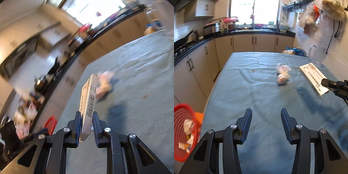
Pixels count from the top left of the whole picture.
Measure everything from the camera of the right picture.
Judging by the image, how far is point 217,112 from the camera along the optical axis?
0.650 ft

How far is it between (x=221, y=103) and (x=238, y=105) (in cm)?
5.5

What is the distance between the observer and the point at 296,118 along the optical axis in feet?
0.658

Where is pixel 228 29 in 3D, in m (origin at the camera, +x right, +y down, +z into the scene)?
(-0.588, -0.999, 1.078)

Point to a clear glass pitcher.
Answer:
(318, 55)

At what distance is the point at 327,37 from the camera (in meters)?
0.486

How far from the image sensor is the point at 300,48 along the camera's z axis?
2.799 feet

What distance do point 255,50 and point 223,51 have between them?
0.580 m

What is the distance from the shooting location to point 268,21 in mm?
1430

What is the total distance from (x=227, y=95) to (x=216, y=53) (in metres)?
1.436

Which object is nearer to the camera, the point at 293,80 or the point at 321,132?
the point at 321,132

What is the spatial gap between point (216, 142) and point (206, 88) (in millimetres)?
1270

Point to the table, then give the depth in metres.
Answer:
[254,93], 0.260 metres

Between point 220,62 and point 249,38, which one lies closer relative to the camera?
point 249,38

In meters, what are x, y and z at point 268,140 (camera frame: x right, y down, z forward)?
(0.015, 0.120, 0.159)

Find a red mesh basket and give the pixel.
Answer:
(180, 132)

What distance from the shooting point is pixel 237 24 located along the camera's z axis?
1.347 m

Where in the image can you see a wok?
[180, 43]

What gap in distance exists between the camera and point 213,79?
129.6 cm

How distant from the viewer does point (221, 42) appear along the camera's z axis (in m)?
1.178

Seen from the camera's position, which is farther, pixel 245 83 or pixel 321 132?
pixel 245 83
